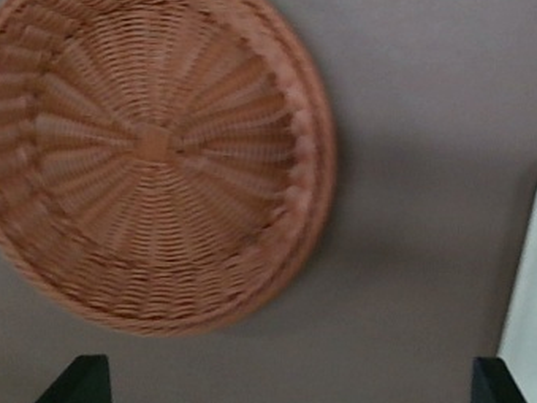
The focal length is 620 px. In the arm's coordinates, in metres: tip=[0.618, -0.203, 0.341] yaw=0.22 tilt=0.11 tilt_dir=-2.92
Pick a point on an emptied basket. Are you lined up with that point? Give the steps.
Emptied basket: pixel (144, 127)
Going straight down, the gripper lands at: (370, 165)
Offset right in the picture ≈ -0.182 m
Offset up in the picture ≈ 0.031 m
Picture right, in the arm's axes = (cos(yaw), sin(yaw)) = (cos(0.22), sin(0.22)) = (0.976, 0.218)
Picture up, in the arm's axes = (-sin(yaw), cos(yaw)) = (-0.218, 0.976)
Move = offset right × picture right + offset up × picture up = -0.182 × (0.976, 0.218) + 0.031 × (-0.218, 0.976) = (-0.184, -0.009) m
Target = tip + move = (0.618, -0.203) + (-0.184, -0.009) = (0.434, -0.212) m
Distance to move = √((-0.184)² + (-0.009)²) = 0.184 m
Lined up (within 0.02 m)? 0.184 ≥ 0.02, so no
